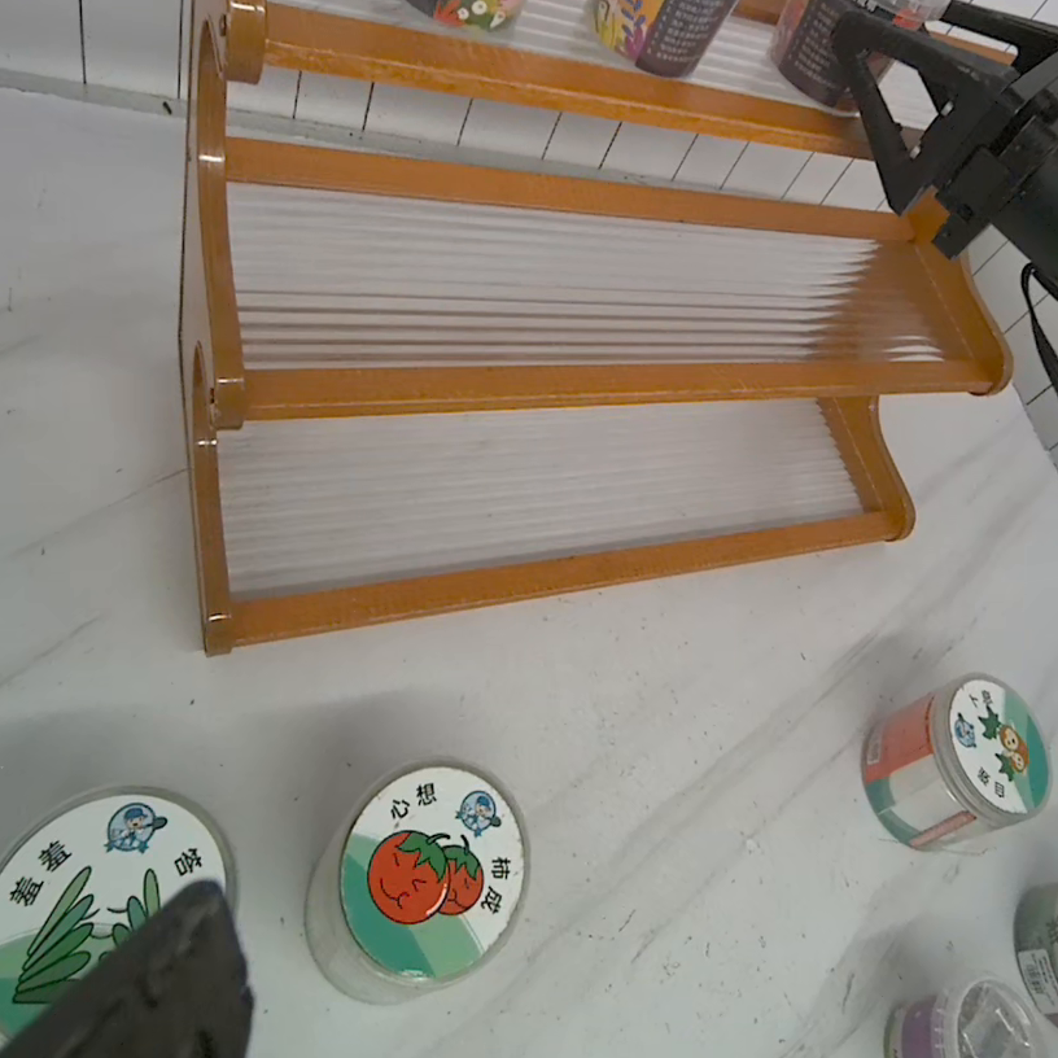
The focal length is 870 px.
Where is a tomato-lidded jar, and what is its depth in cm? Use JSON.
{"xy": [427, 878], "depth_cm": 35.6}
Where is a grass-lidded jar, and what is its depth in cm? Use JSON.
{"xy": [97, 912], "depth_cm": 30.4}
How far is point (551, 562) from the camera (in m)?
0.542
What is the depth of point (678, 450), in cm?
64.5
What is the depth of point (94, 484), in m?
0.454
